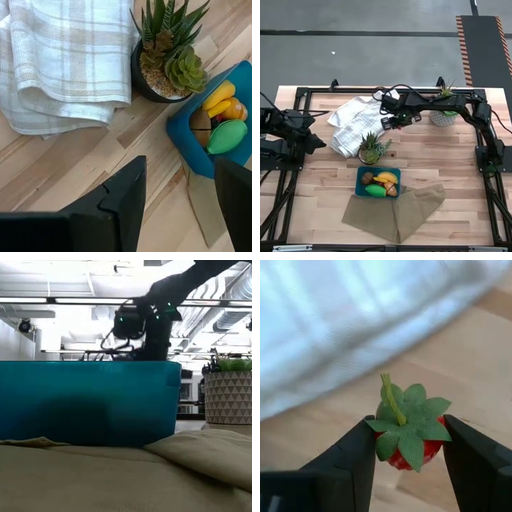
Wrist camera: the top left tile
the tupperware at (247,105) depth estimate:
41 cm.
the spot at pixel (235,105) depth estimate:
38 cm.
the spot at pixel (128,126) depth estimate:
33 cm.
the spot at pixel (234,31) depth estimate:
45 cm.
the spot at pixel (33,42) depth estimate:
25 cm.
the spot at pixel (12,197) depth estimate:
27 cm.
